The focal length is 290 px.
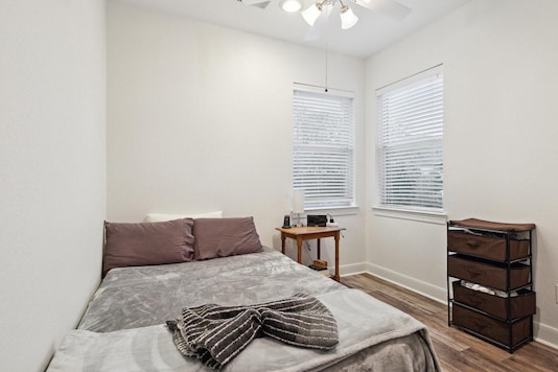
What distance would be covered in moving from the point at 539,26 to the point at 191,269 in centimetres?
308

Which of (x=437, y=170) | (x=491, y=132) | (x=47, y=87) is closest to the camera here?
(x=47, y=87)

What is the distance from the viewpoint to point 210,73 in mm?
2917

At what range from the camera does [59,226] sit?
1071 mm

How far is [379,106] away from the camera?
3.62 meters

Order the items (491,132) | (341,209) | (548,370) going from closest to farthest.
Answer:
(548,370)
(491,132)
(341,209)

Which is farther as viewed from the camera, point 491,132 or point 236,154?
point 236,154

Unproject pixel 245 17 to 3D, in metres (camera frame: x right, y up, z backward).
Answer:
(-0.33, 1.62, -2.81)

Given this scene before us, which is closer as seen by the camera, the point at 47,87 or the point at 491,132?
the point at 47,87

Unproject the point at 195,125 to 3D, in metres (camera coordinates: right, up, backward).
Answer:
(-0.82, 0.59, -2.85)

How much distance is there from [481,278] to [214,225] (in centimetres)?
209

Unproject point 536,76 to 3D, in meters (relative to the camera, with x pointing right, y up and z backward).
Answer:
(1.90, 0.80, -2.18)

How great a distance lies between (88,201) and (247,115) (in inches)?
71.8

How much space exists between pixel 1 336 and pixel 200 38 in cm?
288

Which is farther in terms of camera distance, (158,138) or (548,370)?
(158,138)

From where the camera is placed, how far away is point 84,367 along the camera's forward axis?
84 cm

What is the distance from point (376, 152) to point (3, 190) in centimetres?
352

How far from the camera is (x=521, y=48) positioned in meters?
2.26

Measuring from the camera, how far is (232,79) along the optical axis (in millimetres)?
3012

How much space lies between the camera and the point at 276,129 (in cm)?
324

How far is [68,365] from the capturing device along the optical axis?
2.78 feet

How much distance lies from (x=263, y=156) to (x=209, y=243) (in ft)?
3.95

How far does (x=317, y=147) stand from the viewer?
3549mm
